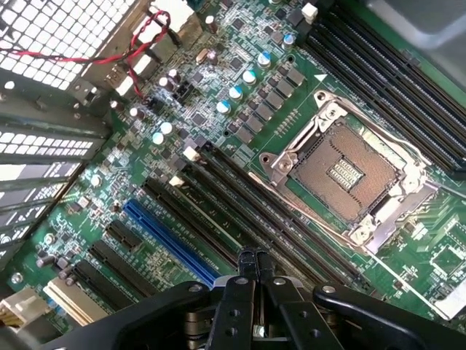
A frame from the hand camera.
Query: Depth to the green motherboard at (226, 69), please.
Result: 7.7 in
